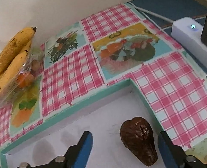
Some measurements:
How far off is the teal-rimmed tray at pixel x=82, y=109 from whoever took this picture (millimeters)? ~170mm
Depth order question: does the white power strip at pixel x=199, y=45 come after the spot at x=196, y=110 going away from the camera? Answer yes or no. yes
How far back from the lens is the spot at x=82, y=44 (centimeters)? ~28.0cm
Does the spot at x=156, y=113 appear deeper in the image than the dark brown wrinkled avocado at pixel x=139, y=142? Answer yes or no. yes
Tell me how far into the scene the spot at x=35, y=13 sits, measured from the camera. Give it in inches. ~11.4in
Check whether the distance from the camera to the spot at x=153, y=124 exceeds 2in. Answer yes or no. yes
